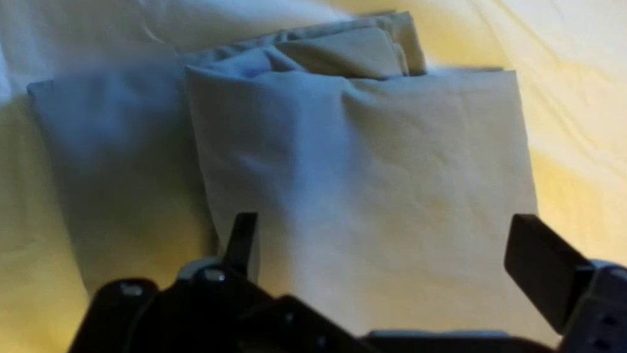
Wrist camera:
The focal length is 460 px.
Between point x=300, y=240 and point x=534, y=260, the one that lies farther from the camera is point x=300, y=240.
The range from the camera to point x=25, y=187 is 21.0 centimeters.
Between point x=519, y=274 and point x=4, y=97, the lens is nearest to point x=519, y=274.
Point x=535, y=76 lies at roughly 31.1 centimeters from the camera.
Point x=512, y=340 is at a depth of 9.6 centimeters.
